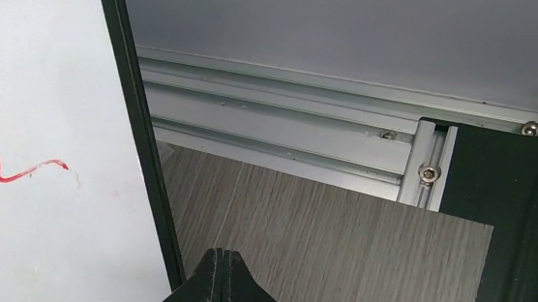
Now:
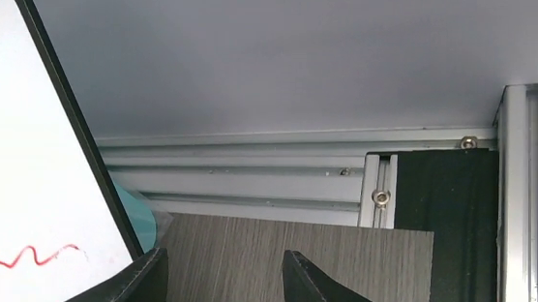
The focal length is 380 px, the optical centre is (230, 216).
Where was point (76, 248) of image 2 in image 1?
[65, 167]
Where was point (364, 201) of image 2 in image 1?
[408, 174]
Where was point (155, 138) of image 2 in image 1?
[156, 49]
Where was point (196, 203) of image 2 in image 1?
[200, 138]
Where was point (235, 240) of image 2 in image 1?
[248, 192]
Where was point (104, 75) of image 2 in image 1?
out of view
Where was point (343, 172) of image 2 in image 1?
[385, 135]
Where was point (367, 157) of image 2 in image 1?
[420, 123]
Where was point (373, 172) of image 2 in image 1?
[424, 142]
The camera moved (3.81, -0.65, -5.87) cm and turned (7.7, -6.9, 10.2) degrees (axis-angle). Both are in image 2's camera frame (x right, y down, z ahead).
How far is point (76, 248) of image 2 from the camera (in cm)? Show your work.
In image 1: (65, 167)
Lens distortion: small
Corrected for the turn = (65, 167) rotated by (-7.7, 6.9, -10.2) degrees = (116, 244)
Parallax in x = 116 - 76 = 40 px
Pixels from centre = 116 - 230 = -114 px
Depth = (focal length * move right - pixels from centre * move ahead) / parallax = (380 * 3.81 - (-114) * (-5.87)) / 40 = (1447.8 - 669.18) / 40 = 778.62 / 40 = 19.5 cm
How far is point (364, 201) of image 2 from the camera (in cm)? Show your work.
In image 1: (408, 174)
Lens distortion: small
Corrected for the turn = (408, 174) rotated by (-7.7, 6.9, -10.2) degrees = (458, 187)
Parallax in x = 458 - 364 = 94 px
Pixels from centre = 458 - 230 = 228 px
Depth = (focal length * move right - pixels from centre * move ahead) / parallax = (380 * 3.81 - 228 * (-5.87)) / 94 = (1447.8 - (-1338.36)) / 94 = 2786.16 / 94 = 29.6 cm
